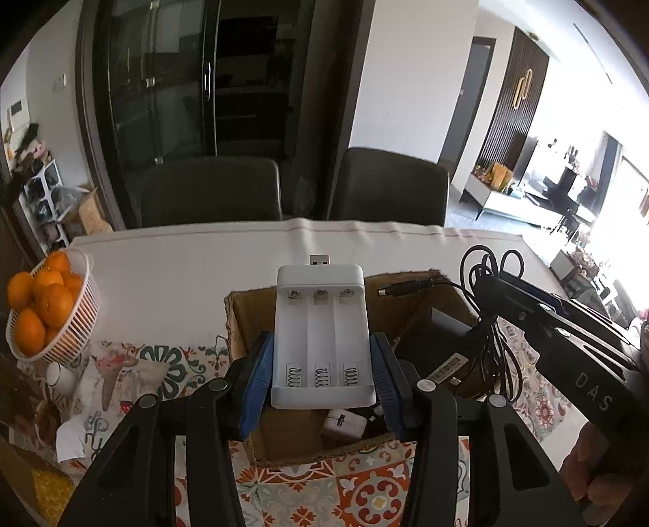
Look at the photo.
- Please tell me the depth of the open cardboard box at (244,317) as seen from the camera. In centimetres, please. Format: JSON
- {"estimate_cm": 23.1}
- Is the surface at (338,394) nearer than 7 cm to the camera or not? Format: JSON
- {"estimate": false}
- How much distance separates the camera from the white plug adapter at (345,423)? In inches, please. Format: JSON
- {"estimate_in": 9.1}
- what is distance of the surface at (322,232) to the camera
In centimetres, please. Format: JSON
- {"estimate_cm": 52.7}
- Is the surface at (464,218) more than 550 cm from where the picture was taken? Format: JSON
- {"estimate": false}
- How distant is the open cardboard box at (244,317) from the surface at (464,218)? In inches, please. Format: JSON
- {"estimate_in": 102.6}
